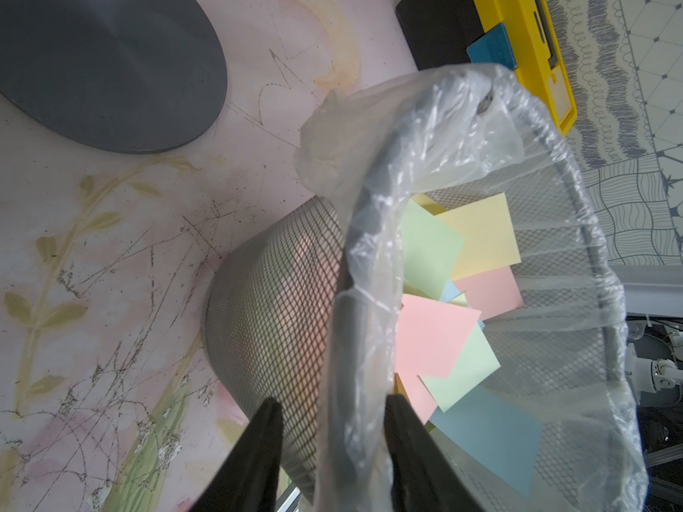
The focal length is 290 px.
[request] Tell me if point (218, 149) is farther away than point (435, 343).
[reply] yep
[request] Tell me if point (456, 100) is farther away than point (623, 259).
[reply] nope
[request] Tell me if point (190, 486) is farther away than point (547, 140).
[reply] yep
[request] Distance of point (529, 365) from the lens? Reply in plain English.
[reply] Approximately 239 millimeters.
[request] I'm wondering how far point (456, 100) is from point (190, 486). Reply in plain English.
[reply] Straight line: 358 millimeters.
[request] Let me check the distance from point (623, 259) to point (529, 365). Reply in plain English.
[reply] roughly 618 millimeters
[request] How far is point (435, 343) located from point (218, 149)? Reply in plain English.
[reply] It comes to 283 millimeters.
